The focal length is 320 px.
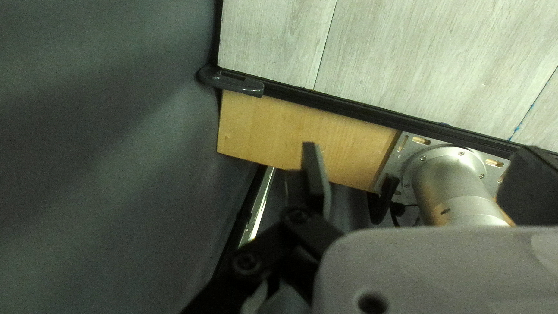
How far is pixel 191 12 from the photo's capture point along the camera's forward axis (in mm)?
425

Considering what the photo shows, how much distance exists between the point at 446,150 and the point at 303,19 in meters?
0.290

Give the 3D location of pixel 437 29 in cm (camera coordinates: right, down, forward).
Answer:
(21.3, -17.1, 43.5)

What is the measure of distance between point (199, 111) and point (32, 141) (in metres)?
0.280

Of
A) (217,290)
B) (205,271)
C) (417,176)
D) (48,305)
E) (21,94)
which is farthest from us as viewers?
(205,271)

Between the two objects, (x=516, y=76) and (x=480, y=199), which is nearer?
(x=480, y=199)

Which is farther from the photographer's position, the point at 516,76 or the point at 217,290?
the point at 516,76

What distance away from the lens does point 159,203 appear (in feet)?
1.362

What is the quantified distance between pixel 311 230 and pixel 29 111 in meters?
0.236

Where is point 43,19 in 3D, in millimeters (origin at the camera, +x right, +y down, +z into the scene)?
(-170, -99, 234)

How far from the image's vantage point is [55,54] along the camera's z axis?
0.247 metres

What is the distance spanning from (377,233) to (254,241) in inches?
1.59

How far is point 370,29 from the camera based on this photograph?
0.449 metres

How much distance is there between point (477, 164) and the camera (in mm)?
489

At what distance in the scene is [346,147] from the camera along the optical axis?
1.794ft

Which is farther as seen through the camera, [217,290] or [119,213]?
[119,213]

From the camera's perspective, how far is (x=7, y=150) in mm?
220

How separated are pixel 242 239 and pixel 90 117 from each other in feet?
1.455

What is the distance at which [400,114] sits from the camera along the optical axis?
50.0 centimetres

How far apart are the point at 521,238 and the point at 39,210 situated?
29.7 centimetres

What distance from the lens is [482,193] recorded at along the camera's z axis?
0.408m

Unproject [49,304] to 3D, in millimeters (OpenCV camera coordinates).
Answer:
(-189, 122, 266)

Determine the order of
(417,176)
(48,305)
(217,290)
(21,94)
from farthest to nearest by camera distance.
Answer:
(417,176), (48,305), (21,94), (217,290)
